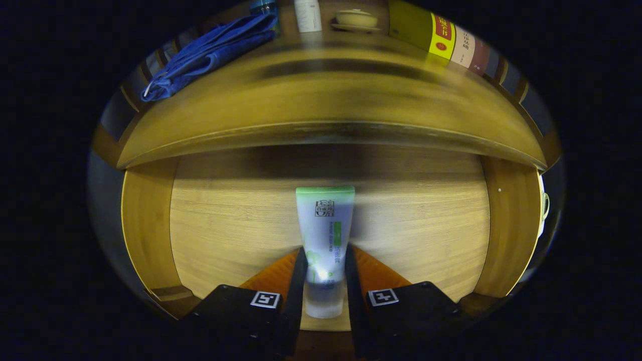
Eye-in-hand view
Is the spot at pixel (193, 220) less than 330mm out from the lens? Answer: yes
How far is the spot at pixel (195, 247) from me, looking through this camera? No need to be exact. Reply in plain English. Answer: The camera depth at the spot at pixel (195, 247) is 162mm.
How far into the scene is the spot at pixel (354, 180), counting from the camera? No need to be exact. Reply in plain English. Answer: Relative to the camera, the spot at pixel (354, 180) sits at a depth of 162mm.
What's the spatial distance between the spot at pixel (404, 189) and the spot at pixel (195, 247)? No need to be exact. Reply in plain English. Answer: The estimated distance from the spot at pixel (195, 247) to the spot at pixel (404, 189) is 284mm.
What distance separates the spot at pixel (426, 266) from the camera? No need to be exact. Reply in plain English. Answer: In this image, the depth of the spot at pixel (426, 266) is roughly 142mm.
